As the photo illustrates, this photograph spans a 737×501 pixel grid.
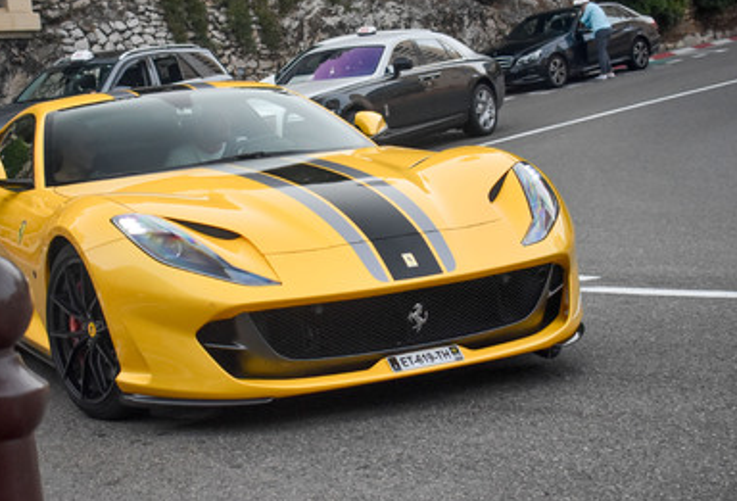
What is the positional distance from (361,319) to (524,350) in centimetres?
71

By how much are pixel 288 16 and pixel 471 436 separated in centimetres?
2877

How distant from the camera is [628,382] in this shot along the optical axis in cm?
594

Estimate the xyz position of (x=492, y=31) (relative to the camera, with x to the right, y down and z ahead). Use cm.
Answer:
(299, -530, 3715)

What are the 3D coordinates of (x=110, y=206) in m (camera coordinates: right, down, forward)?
(-1.05, -0.18, 6.15)

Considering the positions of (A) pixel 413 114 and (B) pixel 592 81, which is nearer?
(A) pixel 413 114

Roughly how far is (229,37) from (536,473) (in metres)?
27.8

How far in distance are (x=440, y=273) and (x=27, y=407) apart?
3.55m

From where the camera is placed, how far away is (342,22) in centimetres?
3408

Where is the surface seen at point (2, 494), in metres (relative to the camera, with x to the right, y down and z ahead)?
(-0.57, 0.38, 2.33)

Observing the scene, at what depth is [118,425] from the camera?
19.7ft

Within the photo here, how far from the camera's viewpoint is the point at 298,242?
18.9ft

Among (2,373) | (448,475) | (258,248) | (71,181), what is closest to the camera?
(2,373)

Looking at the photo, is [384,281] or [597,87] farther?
[597,87]

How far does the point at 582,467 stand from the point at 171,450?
62.2 inches

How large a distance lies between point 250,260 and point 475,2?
3186 cm

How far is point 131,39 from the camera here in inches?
1170

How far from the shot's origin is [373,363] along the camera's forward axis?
5654mm

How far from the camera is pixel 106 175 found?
6998mm

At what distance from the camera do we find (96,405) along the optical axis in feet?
19.9

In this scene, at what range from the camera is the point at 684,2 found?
4015 cm

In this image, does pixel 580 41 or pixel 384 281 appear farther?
pixel 580 41

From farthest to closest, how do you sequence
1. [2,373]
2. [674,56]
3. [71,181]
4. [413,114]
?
[674,56] > [413,114] > [71,181] > [2,373]
